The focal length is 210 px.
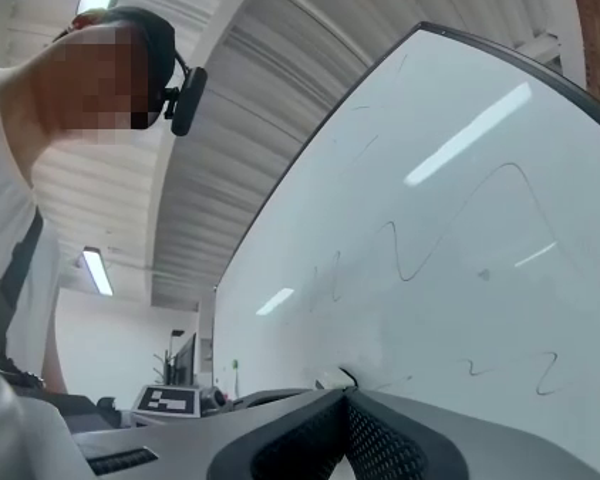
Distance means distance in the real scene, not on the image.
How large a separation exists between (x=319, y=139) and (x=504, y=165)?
16.21 inches

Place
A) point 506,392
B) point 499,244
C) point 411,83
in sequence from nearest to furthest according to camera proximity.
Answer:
point 506,392 → point 499,244 → point 411,83

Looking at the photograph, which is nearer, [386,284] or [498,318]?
[498,318]

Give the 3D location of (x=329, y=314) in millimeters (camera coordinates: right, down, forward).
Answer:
(39, 105, 288)

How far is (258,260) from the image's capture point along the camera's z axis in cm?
61.7

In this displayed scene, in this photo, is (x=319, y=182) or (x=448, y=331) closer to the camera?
(x=448, y=331)

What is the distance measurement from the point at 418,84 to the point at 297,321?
1.399ft

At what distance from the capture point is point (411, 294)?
187 mm

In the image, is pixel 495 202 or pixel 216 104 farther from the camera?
pixel 216 104

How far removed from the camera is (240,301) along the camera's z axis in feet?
2.228

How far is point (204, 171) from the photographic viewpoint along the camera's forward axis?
6.684 feet

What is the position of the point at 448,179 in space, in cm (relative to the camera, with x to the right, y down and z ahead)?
(14.7, -6.8, 18.8)

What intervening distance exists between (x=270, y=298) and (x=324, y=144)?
0.360 metres

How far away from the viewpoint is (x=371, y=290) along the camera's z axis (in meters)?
0.234

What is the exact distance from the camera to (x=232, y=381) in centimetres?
60.6

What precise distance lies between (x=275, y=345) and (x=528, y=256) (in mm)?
429

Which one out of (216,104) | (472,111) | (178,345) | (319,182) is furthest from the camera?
(178,345)

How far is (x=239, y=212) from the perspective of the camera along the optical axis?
2522 millimetres

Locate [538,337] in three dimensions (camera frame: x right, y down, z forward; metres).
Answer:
(0.161, 0.061, 0.081)

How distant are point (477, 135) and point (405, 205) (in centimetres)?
10.8

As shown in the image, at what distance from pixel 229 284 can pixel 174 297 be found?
392.6cm

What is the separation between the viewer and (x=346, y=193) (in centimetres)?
33.6

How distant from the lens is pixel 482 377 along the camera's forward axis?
104 mm
